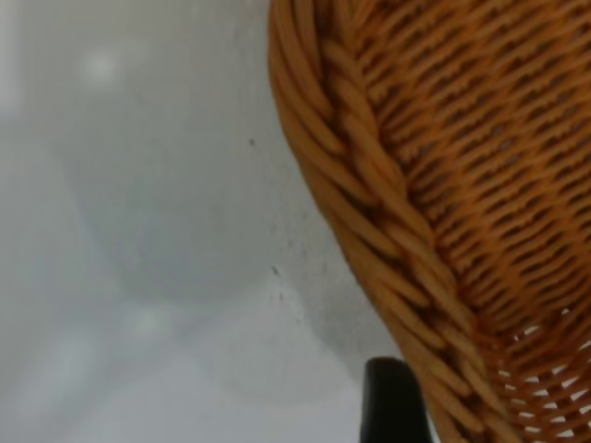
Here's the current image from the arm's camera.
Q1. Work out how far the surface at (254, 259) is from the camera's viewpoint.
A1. 23.5 cm.

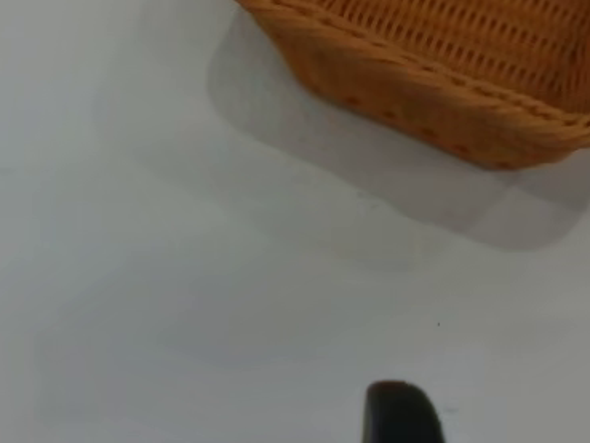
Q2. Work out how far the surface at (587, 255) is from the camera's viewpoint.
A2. 47.2 cm.

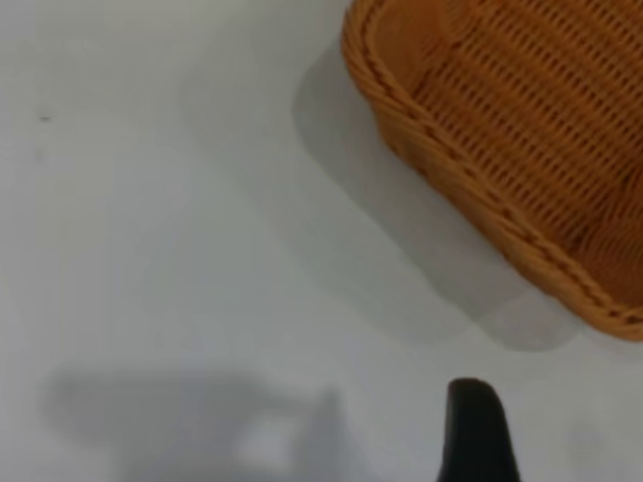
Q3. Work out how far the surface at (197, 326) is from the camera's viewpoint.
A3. 36.9 cm.

